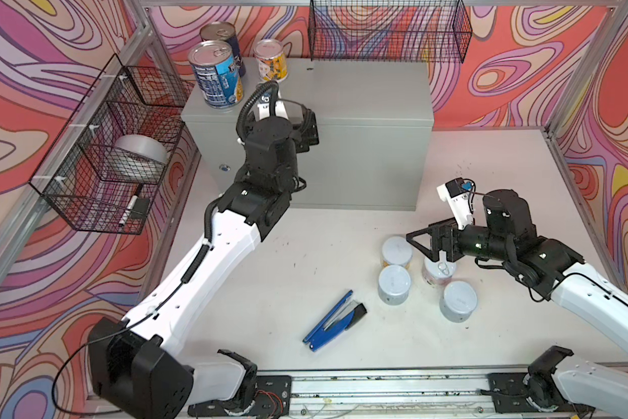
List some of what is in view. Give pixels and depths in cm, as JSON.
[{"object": "white tape roll", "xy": [138, 154], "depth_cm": 72.9}]
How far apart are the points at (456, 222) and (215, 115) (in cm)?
54.0
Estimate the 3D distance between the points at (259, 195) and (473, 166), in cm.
79.0
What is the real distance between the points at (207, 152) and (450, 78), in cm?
74.0
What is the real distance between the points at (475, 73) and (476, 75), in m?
0.008
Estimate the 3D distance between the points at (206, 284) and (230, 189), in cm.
14.2
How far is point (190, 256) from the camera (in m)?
0.467
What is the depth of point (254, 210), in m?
0.520
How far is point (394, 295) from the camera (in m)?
0.826
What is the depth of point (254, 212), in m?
0.519
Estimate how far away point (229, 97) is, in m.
0.776
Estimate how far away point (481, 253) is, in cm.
65.6
